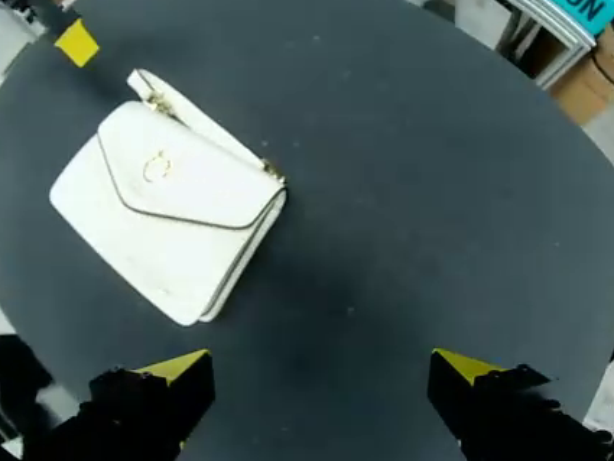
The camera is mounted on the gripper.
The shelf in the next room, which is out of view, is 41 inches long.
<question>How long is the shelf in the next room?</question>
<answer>The shelf in the next room is 41 inches long.</answer>
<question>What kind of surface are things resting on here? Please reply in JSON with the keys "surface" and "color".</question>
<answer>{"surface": "tabletop with a curved edge", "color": "dark grey"}</answer>
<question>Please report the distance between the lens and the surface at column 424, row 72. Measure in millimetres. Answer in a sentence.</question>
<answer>It's roughly 323mm from the lens.</answer>
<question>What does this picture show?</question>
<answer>It shows a white handbag lying on a dark table, with black and yellow gripper parts at the edges of the view.</answer>
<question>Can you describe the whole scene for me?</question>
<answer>A white handbag with a flap, dark edging and gold-coloured hardware lies on a dark, curved-edged tabletop. Black gripper parts with yellow tips reach in from the bottom of the view, and another yellow-tipped piece shows at the upper left. Some clutter, including a metal frame and something brown, is visible beyond the table at the upper right.</answer>
